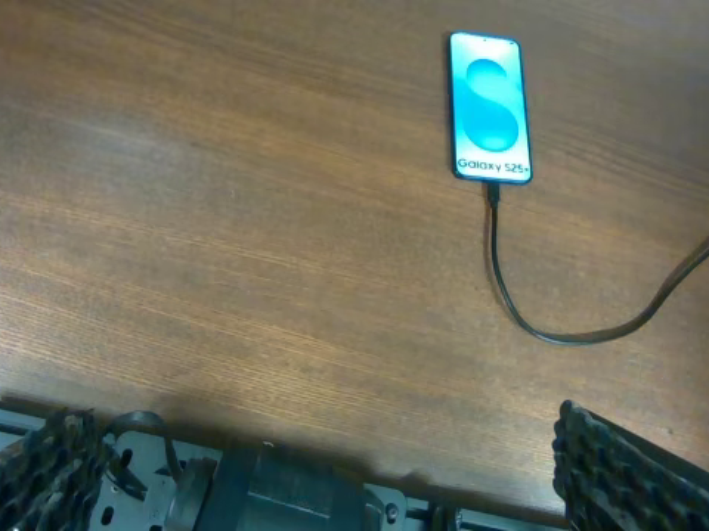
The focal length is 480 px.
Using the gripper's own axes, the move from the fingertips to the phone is 5.8 in right, 0.7 in up and 16.3 in forward.
